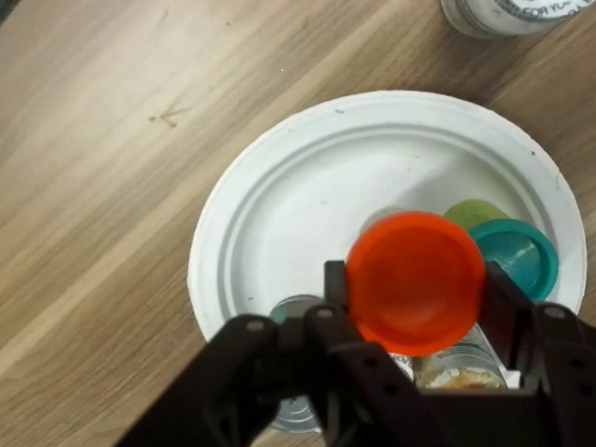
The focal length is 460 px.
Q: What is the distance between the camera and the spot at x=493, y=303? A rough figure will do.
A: 0.15 m
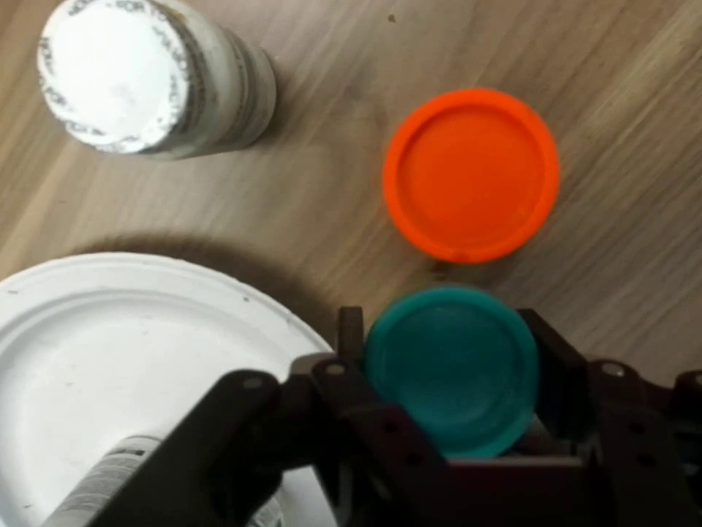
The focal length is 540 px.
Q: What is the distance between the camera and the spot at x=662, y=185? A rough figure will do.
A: 0.21 m
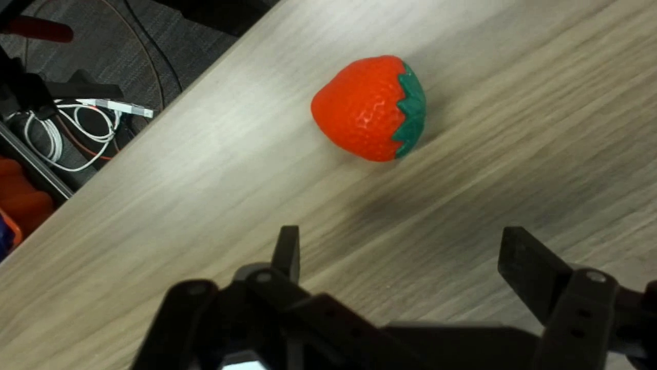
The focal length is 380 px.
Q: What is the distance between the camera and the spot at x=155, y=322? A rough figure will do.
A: 0.09 m
